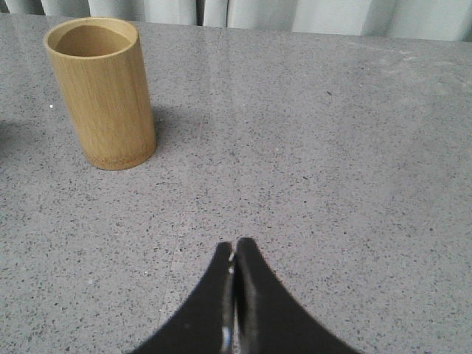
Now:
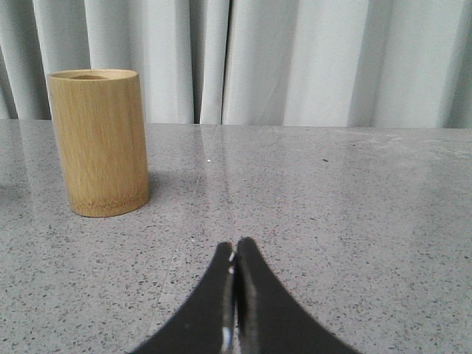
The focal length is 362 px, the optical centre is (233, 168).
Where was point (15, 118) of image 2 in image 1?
[7, 12]
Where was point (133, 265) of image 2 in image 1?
[147, 230]
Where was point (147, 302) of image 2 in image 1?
[161, 270]
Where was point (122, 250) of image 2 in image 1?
[137, 212]
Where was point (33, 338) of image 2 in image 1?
[77, 303]
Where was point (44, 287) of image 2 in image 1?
[77, 252]
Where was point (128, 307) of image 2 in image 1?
[147, 274]
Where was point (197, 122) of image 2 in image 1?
[200, 22]
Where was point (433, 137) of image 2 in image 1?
[447, 57]
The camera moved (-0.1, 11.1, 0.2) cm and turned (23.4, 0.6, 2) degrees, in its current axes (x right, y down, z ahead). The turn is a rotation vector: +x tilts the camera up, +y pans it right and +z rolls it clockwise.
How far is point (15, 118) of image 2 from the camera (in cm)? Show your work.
Match in image 1: (7, 12)
Lens distortion: small
Without the rotation = (7, 12) rotated by (-23.4, -0.6, -2) degrees = (17, 175)
Shift in y = 175 - 118 = 57 px
Pixels from centre = 175 - 168 = 7 px
Depth = (focal length * move down - pixels from centre * move ahead) / shift = (362 * 11.1 - 7 * 0.2) / 57 = (4018.2 - 1.4) / 57 = 4016.8 / 57 = 70.5 cm
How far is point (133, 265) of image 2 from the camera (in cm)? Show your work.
Match in image 1: (147, 230)
Lens distortion: small
Without the rotation = (147, 230) rotated by (-23.4, -0.6, -2) degrees = (133, 409)
Shift in y = 409 - 265 = 144 px
Pixels from centre = 409 - 168 = 241 px
Depth = (focal length * move down - pixels from centre * move ahead) / shift = (362 * 11.1 - 241 * 0.2) / 144 = (4018.2 - 48.2) / 144 = 3970 / 144 = 27.6 cm
